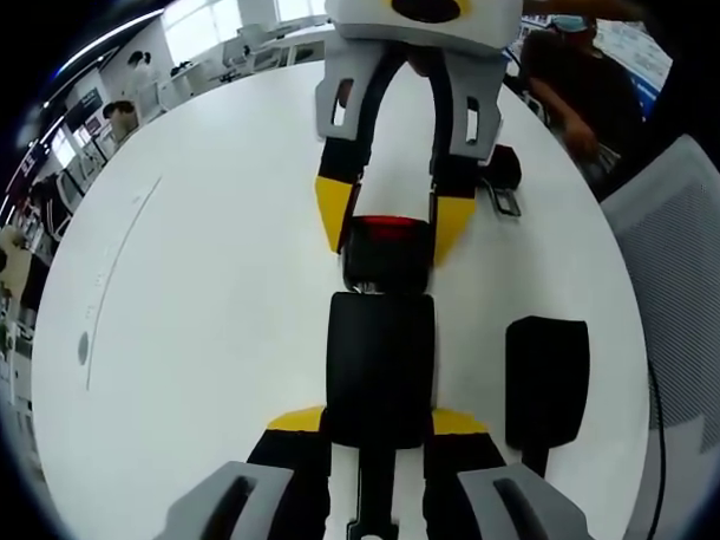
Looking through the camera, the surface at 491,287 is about 152 mm away.
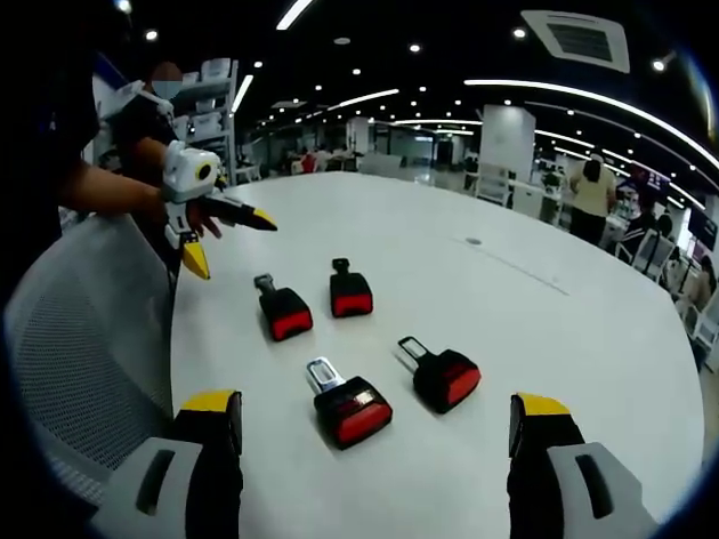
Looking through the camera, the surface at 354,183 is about 1288 mm away.
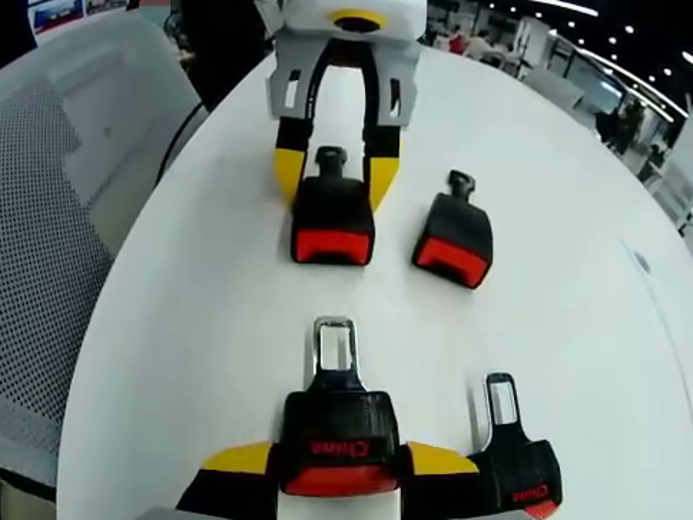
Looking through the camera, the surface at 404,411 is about 142 mm away.
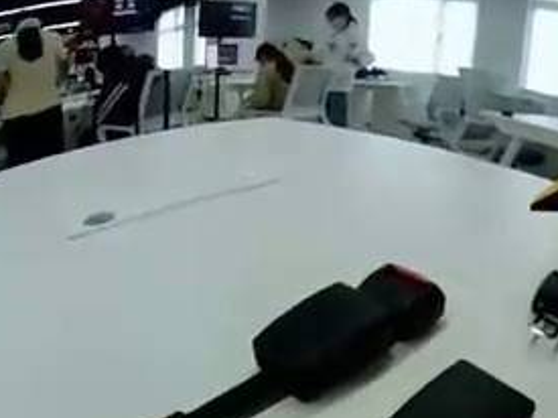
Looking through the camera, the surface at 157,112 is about 2413 mm away.
